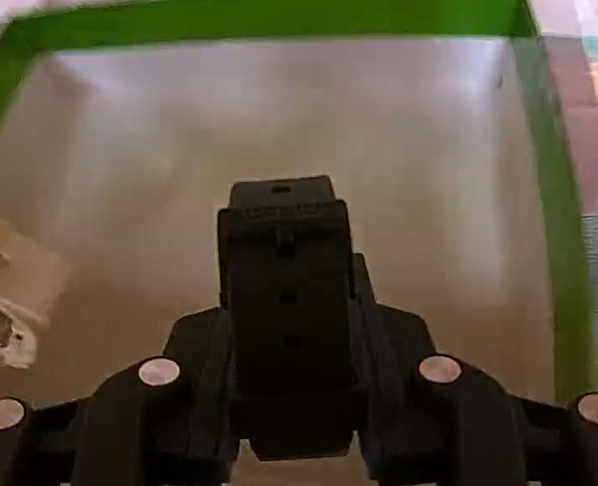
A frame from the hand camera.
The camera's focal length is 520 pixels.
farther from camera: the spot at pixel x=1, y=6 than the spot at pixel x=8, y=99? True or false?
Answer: true
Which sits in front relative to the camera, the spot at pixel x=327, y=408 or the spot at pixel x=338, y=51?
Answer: the spot at pixel x=327, y=408
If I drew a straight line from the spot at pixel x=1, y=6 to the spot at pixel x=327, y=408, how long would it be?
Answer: 0.465 m
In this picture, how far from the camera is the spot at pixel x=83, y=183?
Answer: 0.274 m
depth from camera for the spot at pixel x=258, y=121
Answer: 0.273 m
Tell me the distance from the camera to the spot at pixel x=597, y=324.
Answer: 0.198 m
